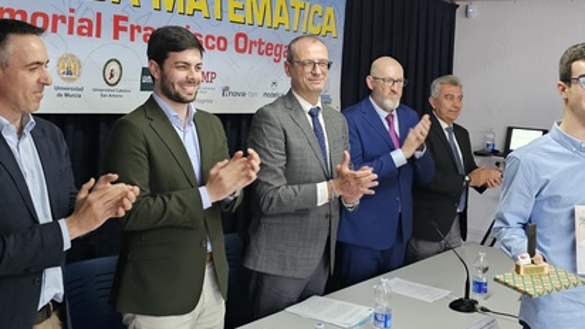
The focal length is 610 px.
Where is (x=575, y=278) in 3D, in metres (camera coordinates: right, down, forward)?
(0.79, 0.32, 1.70)

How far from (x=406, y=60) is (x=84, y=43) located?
3298mm

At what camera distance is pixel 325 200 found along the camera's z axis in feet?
7.99

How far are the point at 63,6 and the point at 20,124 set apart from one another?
4.60 feet

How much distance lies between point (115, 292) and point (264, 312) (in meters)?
0.68

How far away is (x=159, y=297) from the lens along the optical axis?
82.2 inches

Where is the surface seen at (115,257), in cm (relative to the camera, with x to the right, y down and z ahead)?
(-82, 43, 291)

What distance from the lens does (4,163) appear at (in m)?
1.73

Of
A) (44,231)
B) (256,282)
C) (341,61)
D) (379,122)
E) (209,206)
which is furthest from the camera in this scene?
(341,61)

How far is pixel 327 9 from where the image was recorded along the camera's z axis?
181 inches

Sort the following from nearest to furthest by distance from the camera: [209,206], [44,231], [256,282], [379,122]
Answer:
[44,231]
[209,206]
[256,282]
[379,122]

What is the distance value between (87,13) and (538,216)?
2.42 metres

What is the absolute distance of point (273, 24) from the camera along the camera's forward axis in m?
4.19

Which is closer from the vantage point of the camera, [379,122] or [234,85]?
[379,122]

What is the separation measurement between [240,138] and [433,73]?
101 inches

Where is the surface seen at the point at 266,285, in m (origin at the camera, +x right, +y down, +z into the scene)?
(-0.11, 0.49, 2.56)

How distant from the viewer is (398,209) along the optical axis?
308 centimetres

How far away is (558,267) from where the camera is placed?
1791 millimetres

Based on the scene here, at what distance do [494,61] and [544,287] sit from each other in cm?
481

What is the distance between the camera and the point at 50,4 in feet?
9.81

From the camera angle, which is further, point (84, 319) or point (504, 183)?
point (84, 319)

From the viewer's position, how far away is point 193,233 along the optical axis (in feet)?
7.08

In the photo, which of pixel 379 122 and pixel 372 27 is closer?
pixel 379 122
